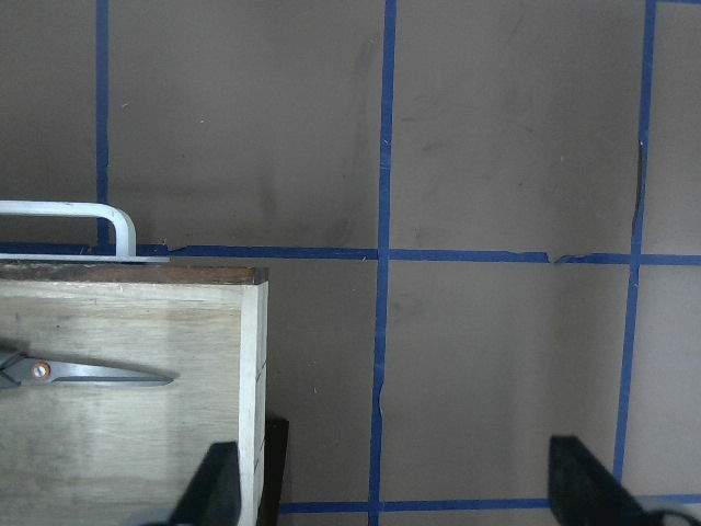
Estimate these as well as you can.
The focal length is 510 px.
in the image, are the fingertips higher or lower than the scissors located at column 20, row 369 The fingertips are lower in the image.
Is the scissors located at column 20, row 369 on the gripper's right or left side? Easy: left.
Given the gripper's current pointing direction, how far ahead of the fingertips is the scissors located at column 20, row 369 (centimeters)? Roughly 15.6 centimeters.
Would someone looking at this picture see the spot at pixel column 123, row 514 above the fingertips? No.
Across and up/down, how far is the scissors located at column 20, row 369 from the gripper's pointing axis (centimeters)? Move 22.4 centimeters left and 2.5 centimeters down.
